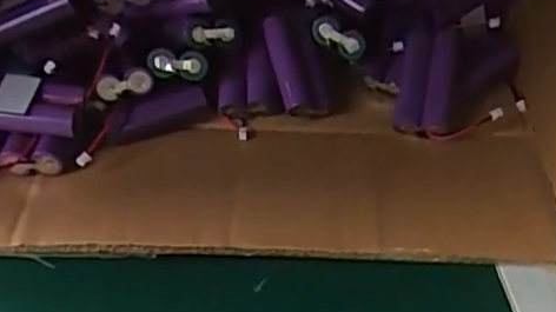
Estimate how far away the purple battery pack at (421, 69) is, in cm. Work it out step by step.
Endpoints: (426, 18), (414, 133)
Real size ≈ 7.8 cm
Size in the image = √((426 - 414)² + (133 - 18)²) = 116 px
Focal length ≈ 690 px
Depth = focal length × real size / size in the image = 690 × 7.8 / 116 = 46.4 cm
